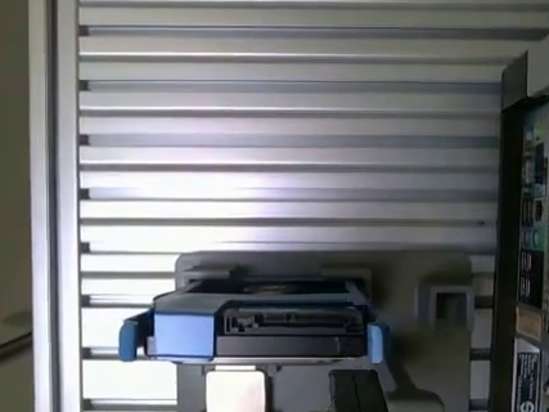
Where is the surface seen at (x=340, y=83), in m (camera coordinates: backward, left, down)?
(-0.378, -0.049, -0.090)

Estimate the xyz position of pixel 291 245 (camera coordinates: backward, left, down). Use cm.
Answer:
(-37.7, -1.3, 2.9)

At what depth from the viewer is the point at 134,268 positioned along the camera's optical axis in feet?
1.268

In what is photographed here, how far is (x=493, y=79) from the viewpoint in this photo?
0.368m

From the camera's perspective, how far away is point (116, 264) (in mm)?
388

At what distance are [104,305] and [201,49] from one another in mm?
203

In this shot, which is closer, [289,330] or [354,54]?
[289,330]

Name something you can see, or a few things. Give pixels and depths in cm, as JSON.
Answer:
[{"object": "disk", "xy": [255, 323], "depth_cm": 22.4}]

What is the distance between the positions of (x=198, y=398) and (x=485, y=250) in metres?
0.239

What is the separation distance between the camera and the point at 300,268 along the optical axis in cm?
37.4

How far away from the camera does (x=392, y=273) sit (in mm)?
367

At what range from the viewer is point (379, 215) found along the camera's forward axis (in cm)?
37.2

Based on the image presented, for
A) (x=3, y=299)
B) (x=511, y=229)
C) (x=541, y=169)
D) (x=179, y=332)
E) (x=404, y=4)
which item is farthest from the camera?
(x=3, y=299)

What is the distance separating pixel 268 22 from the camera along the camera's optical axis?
38.5 centimetres

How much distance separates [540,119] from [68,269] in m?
0.350

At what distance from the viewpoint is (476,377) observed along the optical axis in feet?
1.189

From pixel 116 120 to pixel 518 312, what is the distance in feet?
1.064

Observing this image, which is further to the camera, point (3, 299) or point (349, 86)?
point (3, 299)
